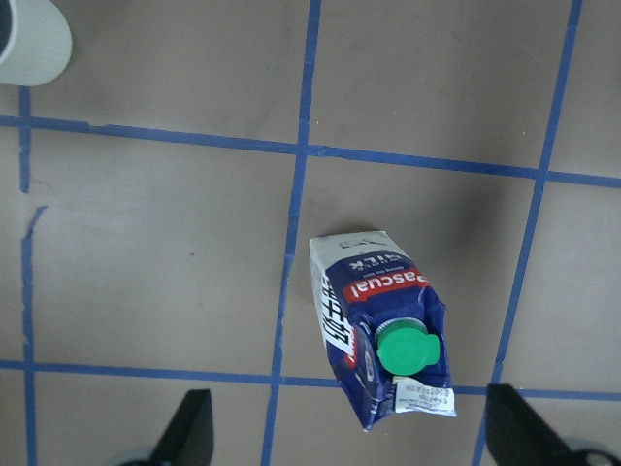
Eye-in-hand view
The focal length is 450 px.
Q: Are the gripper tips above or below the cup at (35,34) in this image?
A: Below.
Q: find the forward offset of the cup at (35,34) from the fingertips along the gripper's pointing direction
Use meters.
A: 0.177 meters.
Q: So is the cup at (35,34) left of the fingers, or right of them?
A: Left.
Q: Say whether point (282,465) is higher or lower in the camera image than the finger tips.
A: Lower.
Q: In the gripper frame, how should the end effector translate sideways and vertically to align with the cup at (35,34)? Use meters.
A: 0.209 meters left / 0.180 meters up.
